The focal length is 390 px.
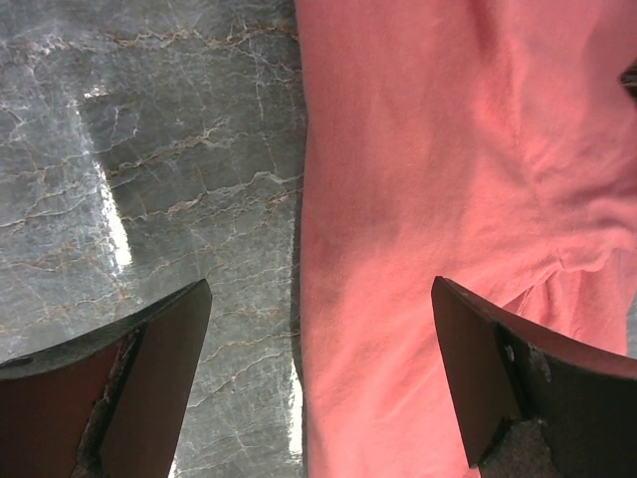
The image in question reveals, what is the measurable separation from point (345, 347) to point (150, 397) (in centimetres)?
11.3

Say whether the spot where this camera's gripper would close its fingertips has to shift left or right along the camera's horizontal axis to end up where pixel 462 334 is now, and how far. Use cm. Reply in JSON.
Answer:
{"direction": "right", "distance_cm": 4.3}

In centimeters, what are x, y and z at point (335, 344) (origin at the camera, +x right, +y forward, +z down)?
(0.6, 19.5, 5.1)

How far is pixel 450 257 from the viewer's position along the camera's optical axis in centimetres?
19.4

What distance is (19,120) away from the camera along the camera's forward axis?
126mm

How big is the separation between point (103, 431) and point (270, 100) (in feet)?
0.384

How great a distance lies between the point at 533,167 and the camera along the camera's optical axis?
7.47 inches

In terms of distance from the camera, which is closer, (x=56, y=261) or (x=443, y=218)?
(x=56, y=261)

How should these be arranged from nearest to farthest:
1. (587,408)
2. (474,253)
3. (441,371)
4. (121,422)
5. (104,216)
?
1. (587,408)
2. (121,422)
3. (104,216)
4. (474,253)
5. (441,371)

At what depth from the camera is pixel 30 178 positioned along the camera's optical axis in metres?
0.134

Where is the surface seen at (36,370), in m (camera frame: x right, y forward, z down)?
(-0.050, 0.067, 0.023)

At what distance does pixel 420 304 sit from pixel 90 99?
0.551 ft

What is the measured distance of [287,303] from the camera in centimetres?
18.9

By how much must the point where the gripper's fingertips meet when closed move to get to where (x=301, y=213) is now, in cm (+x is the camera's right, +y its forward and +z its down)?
(-0.8, 2.2, -3.0)

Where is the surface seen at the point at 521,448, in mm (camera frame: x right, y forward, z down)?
(42, 83, 45)

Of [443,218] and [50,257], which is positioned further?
[443,218]

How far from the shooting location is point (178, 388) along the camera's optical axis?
0.388 feet

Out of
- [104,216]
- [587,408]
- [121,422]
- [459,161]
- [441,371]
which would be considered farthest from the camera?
[441,371]

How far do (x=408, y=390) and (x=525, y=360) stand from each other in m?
0.162

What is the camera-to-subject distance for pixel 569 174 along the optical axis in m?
0.198

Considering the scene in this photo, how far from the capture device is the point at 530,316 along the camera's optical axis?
23.1 centimetres

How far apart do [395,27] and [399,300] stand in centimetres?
12.2

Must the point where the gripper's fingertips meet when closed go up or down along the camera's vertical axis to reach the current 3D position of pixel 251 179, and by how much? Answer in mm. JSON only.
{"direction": "up", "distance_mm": 43}

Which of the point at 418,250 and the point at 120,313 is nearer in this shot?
the point at 120,313

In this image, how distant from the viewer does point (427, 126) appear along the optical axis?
6.46 inches

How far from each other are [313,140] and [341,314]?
83 mm

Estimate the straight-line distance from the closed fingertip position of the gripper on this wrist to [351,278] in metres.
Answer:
0.036
